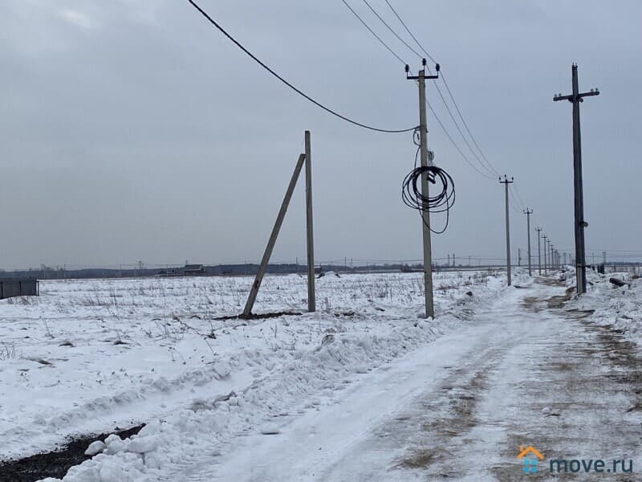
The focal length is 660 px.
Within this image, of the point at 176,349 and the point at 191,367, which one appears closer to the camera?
the point at 191,367

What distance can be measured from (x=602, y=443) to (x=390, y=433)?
2.07 m

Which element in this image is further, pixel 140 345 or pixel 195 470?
pixel 140 345

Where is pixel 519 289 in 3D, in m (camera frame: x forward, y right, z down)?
(45.78, 13.82, 3.38)

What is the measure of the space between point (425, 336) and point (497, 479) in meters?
11.1

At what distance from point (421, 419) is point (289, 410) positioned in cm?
175

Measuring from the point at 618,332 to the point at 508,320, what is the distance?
5.63 meters

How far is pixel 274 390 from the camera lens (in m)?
9.06

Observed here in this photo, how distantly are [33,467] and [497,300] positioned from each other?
29.9 metres

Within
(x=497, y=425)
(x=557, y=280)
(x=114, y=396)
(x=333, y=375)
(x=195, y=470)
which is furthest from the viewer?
(x=557, y=280)

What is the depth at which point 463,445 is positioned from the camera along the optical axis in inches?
251

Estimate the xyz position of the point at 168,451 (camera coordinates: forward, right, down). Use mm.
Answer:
(6336, -1472, 2020)

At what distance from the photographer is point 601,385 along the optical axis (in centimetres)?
927

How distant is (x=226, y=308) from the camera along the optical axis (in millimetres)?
28531

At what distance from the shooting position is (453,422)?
7312 millimetres

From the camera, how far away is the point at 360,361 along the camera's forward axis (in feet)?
39.9

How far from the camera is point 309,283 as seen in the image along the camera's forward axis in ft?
74.7

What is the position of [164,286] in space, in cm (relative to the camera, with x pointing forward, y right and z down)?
(6266, -1486, 432)

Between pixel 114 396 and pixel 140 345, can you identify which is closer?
pixel 114 396

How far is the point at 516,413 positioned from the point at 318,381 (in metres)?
3.41

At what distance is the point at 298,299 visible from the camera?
36250 mm

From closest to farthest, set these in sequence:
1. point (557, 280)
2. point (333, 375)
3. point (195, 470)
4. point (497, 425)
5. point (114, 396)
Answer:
1. point (195, 470)
2. point (497, 425)
3. point (114, 396)
4. point (333, 375)
5. point (557, 280)

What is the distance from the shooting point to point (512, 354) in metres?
12.9
